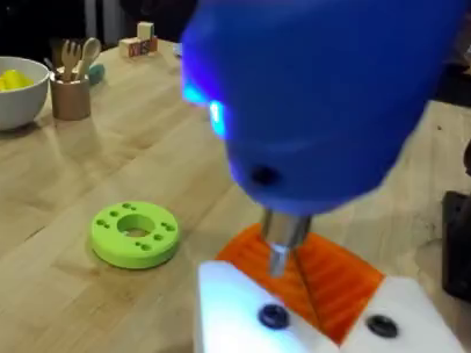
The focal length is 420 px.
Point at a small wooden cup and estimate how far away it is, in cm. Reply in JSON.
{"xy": [70, 93], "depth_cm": 62.4}
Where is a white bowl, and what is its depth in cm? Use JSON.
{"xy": [0, 110], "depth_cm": 55.6}
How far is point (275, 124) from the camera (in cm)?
7.1
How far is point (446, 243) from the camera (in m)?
0.460
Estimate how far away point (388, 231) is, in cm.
48.1
